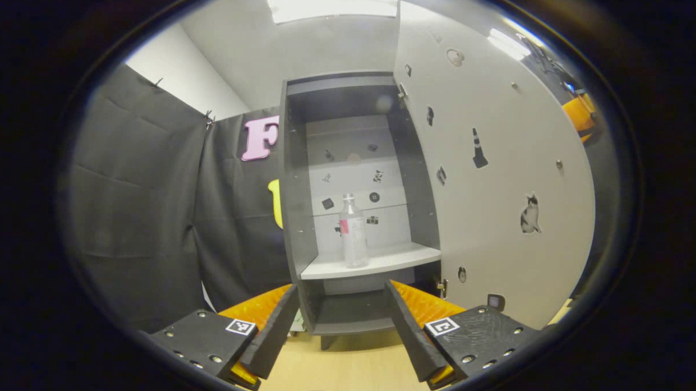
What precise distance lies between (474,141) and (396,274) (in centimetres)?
56.6

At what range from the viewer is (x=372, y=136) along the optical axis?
0.748 metres

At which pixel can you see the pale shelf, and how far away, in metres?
[371, 263], 0.444 metres

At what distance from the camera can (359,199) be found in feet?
2.260

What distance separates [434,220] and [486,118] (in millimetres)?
342

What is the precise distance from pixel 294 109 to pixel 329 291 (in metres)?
0.745

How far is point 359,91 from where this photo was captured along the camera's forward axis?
0.525 m

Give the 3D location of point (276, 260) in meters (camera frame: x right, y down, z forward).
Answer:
(-0.357, 0.375, 0.821)

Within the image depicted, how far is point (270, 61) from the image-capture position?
4.895ft

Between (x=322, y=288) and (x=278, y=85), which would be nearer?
(x=322, y=288)

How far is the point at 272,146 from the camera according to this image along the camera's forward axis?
0.978m

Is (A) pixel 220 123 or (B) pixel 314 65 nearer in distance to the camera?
(A) pixel 220 123

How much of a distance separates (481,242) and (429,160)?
0.807 feet

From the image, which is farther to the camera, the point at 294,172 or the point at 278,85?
the point at 278,85

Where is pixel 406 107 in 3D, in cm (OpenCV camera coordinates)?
(18.5, -31.0, 49.5)

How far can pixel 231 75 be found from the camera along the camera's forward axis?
59.19 inches

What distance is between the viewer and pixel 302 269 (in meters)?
0.412

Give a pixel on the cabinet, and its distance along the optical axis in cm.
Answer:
(297, 203), 48.2 cm

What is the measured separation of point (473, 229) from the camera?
255 millimetres
